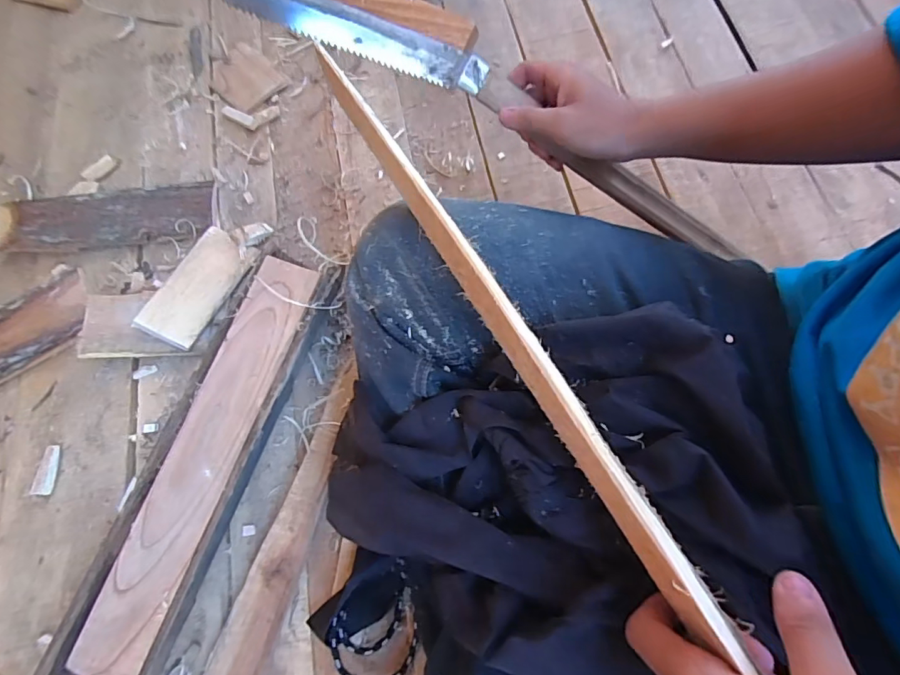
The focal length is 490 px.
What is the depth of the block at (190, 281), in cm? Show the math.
Edges: (233, 236), (156, 340)
True size ≈ 14.2 cm
Size in pixels = √((233 - 156)² + (340 - 236)²) = 129 px
Depth = focal length · true size / size in pixels = 490 · 14.2 / 129 = 53.9 cm
